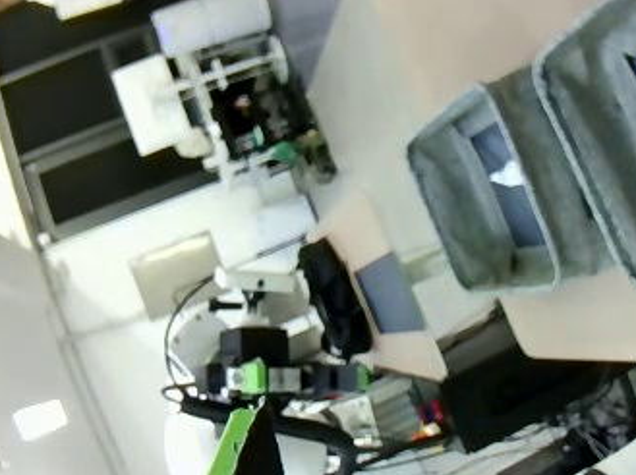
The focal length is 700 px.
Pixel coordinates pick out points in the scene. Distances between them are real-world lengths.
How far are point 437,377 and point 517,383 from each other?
0.790 feet

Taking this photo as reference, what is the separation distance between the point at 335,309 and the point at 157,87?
12.209ft

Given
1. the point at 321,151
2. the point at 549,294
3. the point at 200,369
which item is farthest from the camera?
the point at 321,151

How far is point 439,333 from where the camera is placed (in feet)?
6.378

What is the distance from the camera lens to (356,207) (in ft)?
7.006

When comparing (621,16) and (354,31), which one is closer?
(621,16)

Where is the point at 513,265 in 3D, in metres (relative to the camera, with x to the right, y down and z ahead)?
(0.256, 0.037, 0.910)

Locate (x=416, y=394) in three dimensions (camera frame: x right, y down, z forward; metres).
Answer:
(0.311, 0.509, 2.237)

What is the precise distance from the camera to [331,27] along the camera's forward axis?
435.2cm

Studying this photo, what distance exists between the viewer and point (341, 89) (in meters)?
4.579

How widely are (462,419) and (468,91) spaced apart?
4.690ft

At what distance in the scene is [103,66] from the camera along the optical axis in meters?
7.109

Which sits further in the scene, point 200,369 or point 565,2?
point 200,369

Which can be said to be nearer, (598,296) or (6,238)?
(598,296)

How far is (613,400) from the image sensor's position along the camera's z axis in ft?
7.999

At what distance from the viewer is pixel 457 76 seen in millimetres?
885

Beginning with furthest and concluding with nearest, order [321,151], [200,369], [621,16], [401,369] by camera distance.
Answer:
[321,151] → [401,369] → [200,369] → [621,16]

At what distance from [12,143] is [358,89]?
4267mm

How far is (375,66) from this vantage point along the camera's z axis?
377.3cm

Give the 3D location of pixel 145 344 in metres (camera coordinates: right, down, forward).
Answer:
(-1.650, 1.011, 6.589)

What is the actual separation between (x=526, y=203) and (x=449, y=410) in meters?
1.222

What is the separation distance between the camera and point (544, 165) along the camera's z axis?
64.9cm

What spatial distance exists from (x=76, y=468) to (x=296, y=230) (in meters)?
3.201
